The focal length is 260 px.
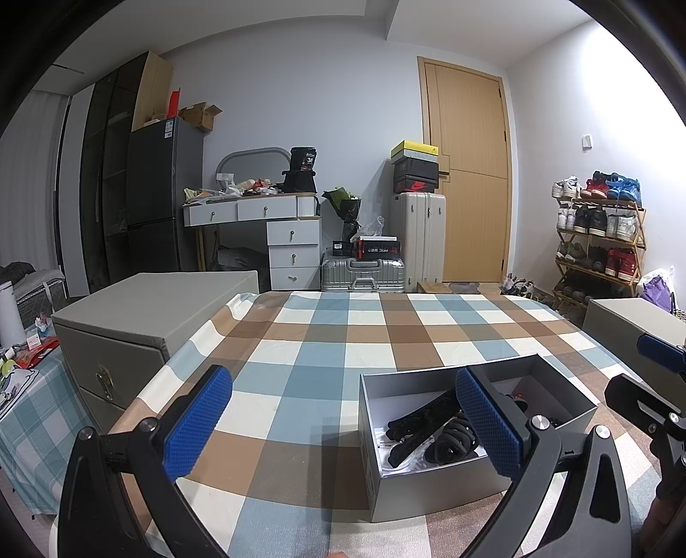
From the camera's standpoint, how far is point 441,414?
0.593 feet

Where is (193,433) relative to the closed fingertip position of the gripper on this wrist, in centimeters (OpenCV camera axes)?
(-5.1, 1.3, -6.1)

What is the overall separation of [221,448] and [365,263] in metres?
1.32

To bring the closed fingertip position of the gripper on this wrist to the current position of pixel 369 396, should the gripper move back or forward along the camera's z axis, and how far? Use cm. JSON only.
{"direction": "forward", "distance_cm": 7.0}

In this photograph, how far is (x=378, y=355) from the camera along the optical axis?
1.117 ft

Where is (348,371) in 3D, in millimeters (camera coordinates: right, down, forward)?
(6, 93, 308)

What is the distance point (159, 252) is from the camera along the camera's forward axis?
157.1 centimetres

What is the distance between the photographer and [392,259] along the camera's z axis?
4.821 feet

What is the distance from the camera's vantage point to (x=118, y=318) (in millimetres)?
316

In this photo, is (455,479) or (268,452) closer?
(455,479)

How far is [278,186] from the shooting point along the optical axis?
1707 millimetres

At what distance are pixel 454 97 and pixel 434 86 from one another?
0.21m

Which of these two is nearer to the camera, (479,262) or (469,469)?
(469,469)

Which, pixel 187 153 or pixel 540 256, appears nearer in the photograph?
pixel 187 153

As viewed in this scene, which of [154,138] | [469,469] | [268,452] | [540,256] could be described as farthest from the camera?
[540,256]

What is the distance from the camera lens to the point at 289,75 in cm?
163.4

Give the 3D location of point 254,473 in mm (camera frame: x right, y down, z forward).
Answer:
(-70, 140, 162)

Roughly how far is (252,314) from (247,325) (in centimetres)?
4.5

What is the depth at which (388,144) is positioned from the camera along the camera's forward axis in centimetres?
186.8

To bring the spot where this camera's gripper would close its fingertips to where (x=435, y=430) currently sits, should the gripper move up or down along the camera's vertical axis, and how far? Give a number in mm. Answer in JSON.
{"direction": "down", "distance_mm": 72}

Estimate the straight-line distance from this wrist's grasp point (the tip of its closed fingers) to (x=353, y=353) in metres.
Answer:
0.22

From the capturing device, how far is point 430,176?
1.61m

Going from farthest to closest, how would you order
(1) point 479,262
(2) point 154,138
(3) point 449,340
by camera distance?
(1) point 479,262 > (2) point 154,138 > (3) point 449,340

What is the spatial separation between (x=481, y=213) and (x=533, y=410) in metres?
2.30

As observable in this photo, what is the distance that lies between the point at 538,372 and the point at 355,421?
0.19 m

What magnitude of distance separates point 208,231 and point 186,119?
102.7cm

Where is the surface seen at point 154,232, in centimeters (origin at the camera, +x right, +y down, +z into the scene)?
(-136.8, -44.3, 152.1)
